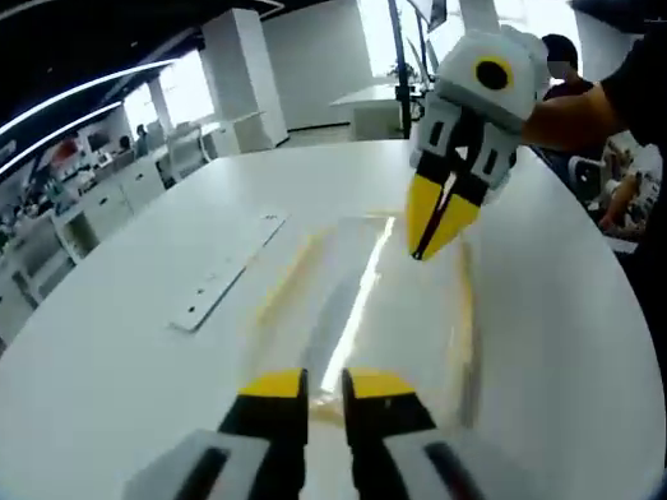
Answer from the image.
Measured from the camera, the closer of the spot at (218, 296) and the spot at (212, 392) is the spot at (212, 392).
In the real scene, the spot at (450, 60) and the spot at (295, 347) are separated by 287 mm, point to point.
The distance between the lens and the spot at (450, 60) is 143 mm.
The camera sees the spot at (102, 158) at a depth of 3320 mm.
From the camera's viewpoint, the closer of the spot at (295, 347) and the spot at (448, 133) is the spot at (448, 133).
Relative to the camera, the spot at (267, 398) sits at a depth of 85 mm.
